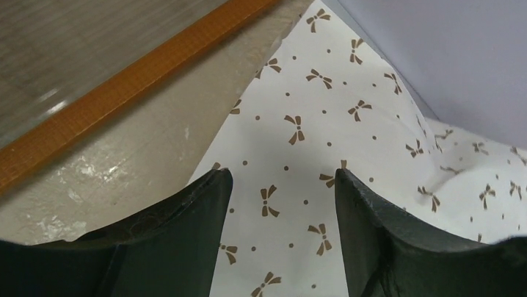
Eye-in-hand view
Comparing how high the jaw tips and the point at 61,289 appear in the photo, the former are higher.
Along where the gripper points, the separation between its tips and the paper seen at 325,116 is 2.1 in.
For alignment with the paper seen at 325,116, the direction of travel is right.
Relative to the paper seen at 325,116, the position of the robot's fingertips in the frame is lower.
